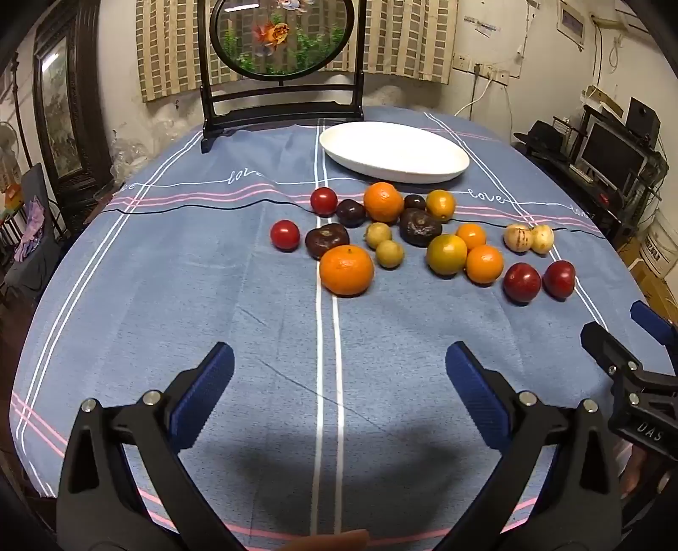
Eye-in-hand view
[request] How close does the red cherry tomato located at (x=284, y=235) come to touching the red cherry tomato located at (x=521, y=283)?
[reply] About 20 centimetres
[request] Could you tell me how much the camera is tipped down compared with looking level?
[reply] About 49 degrees
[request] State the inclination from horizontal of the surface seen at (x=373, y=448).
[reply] About 0 degrees
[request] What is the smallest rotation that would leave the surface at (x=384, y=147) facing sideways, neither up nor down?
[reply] About 85 degrees
